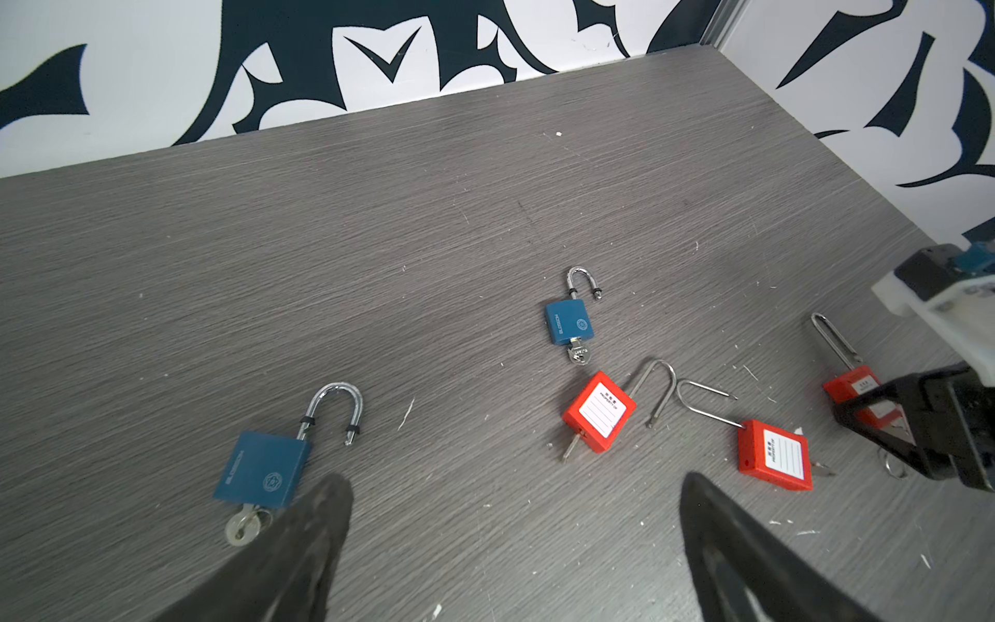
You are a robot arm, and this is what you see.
To drag the red padlock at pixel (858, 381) away from the shackle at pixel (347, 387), should I pull it leftward in the picture? Answer: no
To move the view from the red padlock over to the shackle, should the camera pan left or right? Answer: left
